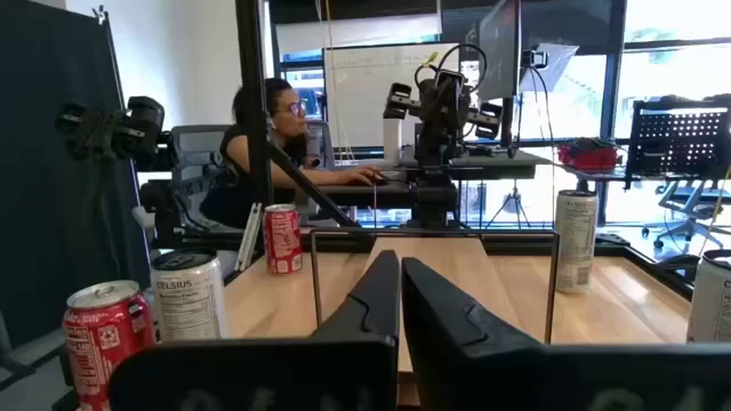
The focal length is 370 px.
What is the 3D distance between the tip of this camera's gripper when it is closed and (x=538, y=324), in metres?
0.46

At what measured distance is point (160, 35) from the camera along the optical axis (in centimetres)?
229.1

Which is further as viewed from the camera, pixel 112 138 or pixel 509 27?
pixel 509 27

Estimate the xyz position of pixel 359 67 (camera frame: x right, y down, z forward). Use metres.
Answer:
(-0.090, -0.987, 2.644)

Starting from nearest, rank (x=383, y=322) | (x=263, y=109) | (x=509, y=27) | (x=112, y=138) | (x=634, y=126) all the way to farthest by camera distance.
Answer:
(x=383, y=322) < (x=112, y=138) < (x=263, y=109) < (x=509, y=27) < (x=634, y=126)

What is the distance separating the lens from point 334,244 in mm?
800

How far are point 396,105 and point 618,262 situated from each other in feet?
1.66

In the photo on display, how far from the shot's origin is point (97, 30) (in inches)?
61.75

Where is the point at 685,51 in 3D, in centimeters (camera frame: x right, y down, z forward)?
(252.3, -125.0, 297.6)

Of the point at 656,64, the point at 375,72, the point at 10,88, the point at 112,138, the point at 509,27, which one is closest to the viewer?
the point at 112,138

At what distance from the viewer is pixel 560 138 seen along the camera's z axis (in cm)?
328.3

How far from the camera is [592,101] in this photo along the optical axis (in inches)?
126.29

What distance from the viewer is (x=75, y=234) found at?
151.6 centimetres

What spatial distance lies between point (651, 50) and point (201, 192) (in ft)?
11.95

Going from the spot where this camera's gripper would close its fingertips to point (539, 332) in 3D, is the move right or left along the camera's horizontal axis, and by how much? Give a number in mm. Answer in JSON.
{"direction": "right", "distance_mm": 202}

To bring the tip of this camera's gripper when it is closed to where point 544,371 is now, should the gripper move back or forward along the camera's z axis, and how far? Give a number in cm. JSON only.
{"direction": "back", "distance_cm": 7.1}

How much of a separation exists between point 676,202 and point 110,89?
4008 millimetres

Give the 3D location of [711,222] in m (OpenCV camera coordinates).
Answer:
(2.565, 0.112, 2.799)

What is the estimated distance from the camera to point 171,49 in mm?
2384

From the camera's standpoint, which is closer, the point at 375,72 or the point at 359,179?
the point at 359,179

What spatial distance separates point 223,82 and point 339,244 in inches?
94.86

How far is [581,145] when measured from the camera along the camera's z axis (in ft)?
8.32

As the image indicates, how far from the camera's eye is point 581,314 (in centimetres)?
51.1

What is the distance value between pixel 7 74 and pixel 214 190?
980 mm

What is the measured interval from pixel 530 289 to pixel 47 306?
1.76 meters

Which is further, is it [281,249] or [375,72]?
[375,72]

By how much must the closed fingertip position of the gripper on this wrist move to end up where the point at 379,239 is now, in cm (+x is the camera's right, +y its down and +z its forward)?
(0.5, 4.4, 62.6)
